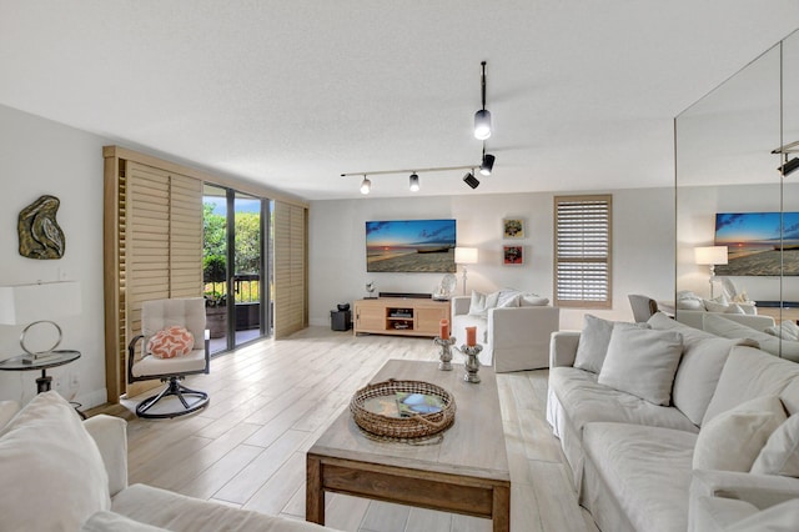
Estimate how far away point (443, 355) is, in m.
2.406
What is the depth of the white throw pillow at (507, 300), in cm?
455.1
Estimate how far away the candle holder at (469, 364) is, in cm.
218.2
